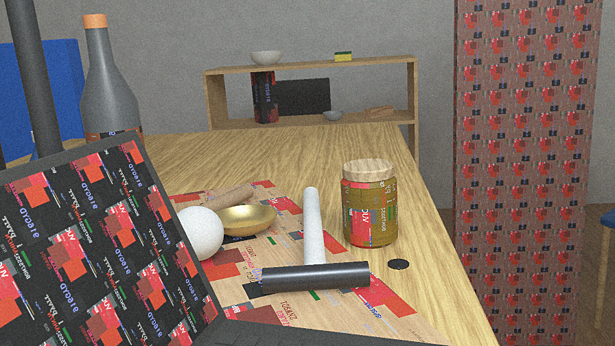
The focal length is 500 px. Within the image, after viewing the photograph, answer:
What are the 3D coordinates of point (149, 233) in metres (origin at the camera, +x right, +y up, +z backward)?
(-0.128, -0.050, -0.412)

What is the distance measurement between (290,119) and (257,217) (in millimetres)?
1295

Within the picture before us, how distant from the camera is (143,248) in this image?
40.0 cm

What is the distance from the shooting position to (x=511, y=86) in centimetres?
166.6

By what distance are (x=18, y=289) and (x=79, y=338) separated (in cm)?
5.1

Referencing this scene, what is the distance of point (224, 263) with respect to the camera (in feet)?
1.98

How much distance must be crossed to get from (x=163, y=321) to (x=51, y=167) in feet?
0.47

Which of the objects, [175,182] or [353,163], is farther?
[175,182]

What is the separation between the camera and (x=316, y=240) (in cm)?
58.8

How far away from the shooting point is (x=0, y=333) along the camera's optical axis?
11.10 inches

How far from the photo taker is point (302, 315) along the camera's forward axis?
1.579 feet

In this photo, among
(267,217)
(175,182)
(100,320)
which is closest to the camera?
(100,320)

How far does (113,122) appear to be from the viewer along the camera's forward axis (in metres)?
0.67

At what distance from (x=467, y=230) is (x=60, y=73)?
57.00 inches

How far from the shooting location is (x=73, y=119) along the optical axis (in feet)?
5.16

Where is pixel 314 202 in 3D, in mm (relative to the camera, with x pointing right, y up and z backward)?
(9, -43, -721)

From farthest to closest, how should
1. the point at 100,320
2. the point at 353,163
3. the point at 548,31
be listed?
the point at 548,31
the point at 353,163
the point at 100,320

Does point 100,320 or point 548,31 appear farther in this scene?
point 548,31

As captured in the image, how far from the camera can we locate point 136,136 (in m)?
0.44

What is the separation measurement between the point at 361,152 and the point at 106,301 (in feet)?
2.69

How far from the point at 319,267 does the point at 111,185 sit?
0.740 feet

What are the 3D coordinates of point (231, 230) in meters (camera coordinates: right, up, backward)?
(-0.098, -0.074, -0.655)

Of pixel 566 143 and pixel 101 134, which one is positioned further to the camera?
pixel 566 143
